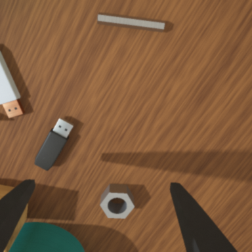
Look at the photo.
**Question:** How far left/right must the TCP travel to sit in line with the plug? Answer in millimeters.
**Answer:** left 41

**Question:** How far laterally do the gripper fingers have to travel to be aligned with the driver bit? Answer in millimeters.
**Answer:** right 19

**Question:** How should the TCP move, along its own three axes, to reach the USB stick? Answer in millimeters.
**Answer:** left 75 / up 64 / forward 36

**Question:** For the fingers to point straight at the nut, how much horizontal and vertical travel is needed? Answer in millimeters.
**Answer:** right 9 / down 49

